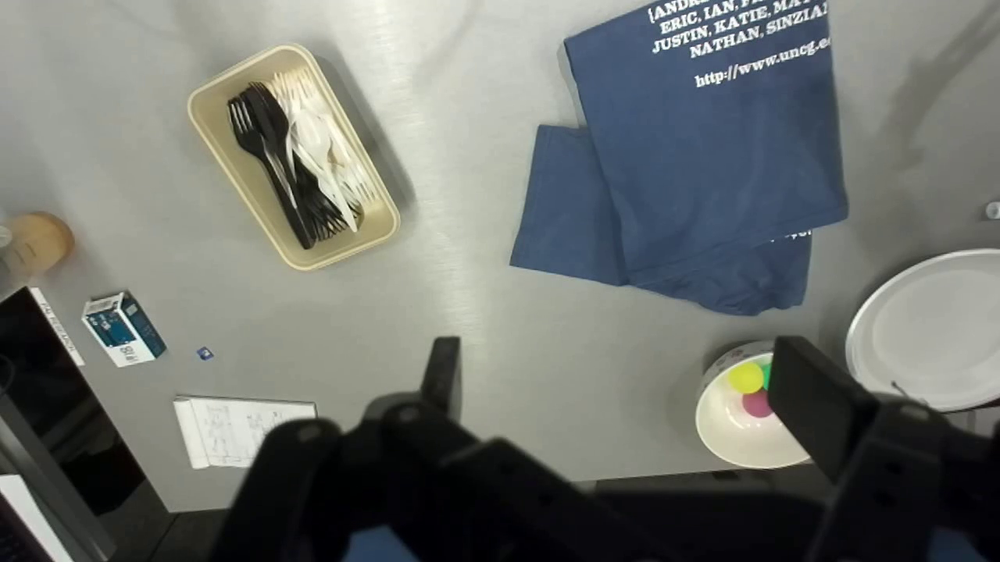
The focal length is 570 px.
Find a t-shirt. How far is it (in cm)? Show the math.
Pixel: (710, 157)
Edge pixels: (579, 115), (842, 171)
Apparent span = sqrt((842 - 579)^2 + (171 - 115)^2) = 269 px
True span: about 28.5 cm
Depth = focal length * true span / apparent span = 570 * 28.5 / 269 = 60.4 cm
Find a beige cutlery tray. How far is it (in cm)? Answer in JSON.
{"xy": [233, 176], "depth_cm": 61.9}
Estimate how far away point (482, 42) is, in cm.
58.0
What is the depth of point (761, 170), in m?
0.61
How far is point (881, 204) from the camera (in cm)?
62.8
